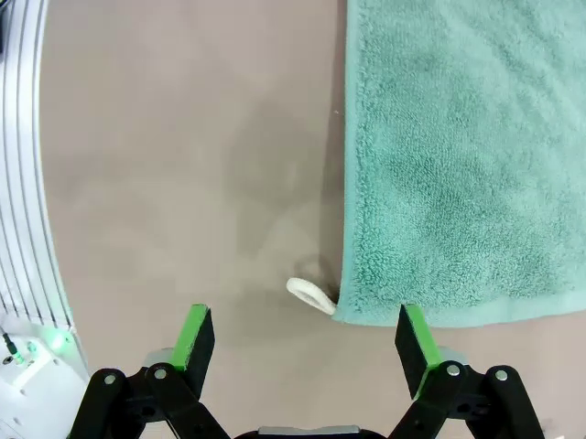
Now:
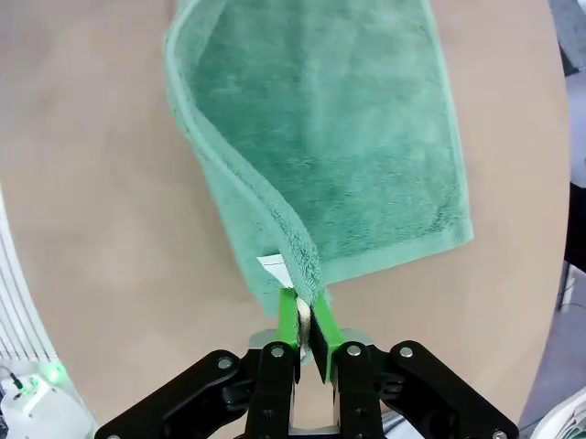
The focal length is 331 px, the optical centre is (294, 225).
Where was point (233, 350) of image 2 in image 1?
hidden
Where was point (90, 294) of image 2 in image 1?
[163, 273]
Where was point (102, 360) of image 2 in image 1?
hidden
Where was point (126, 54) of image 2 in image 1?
out of view
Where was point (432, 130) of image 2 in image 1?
out of view
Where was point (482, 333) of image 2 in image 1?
out of view
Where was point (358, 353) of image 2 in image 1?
on the gripper
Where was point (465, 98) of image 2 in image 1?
out of view
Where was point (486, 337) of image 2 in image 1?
out of view
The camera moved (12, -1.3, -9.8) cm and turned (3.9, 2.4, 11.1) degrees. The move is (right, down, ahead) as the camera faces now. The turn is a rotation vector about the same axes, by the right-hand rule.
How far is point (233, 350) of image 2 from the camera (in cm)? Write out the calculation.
Match in image 1: hidden, so can't triangulate
Estimated depth ~ 29.1 cm
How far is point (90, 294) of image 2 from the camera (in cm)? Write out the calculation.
Match in image 1: (163, 273)
Lens distortion: too large to triangulate
Estimated depth ~ 26.7 cm
